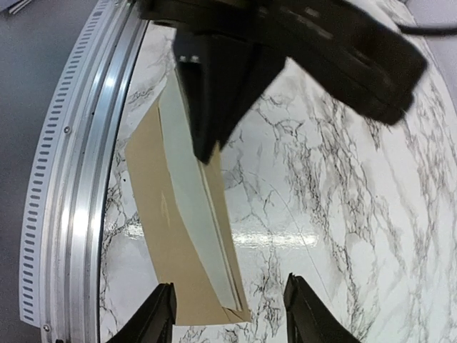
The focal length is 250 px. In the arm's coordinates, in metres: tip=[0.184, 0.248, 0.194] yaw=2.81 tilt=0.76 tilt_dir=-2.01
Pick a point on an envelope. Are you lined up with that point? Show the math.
Envelope: pixel (178, 191)
Where the gripper would land if it went straight down: (214, 276)
Error right in the image ~ -0.026 m
Error up in the image ~ 0.063 m
Image right, in the arm's axes = (cos(yaw), sin(yaw)) = (cos(2.81), sin(2.81)) = (-0.946, 0.326)
Image up, in the arm's axes = (-sin(yaw), cos(yaw)) = (-0.326, -0.946)
Move = error right * image right + error up * image up = -0.026 * (-0.946, 0.326) + 0.063 * (-0.326, -0.946) = (0.004, -0.068) m
Goal = tip + move = (0.184, 0.248) + (0.004, -0.068) = (0.188, 0.180) m
Distance to move = sqrt(0.004**2 + (-0.068)**2) = 0.068 m
Lined up (within 0.02 m)? 0.068 >= 0.02, so no
